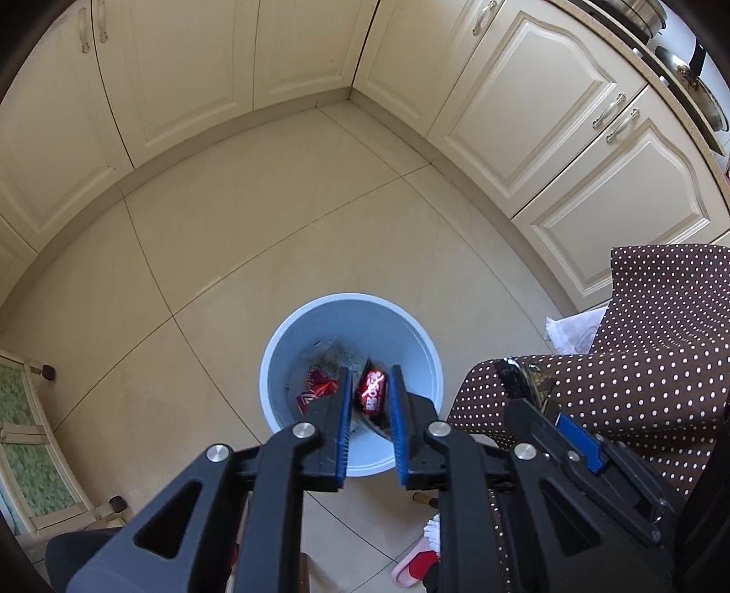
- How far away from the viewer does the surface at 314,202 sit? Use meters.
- 0.733m
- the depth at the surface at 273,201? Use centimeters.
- 70.2cm
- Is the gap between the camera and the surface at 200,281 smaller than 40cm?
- No
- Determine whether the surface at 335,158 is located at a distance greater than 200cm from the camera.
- No
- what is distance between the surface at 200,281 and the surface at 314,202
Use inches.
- 14.6in
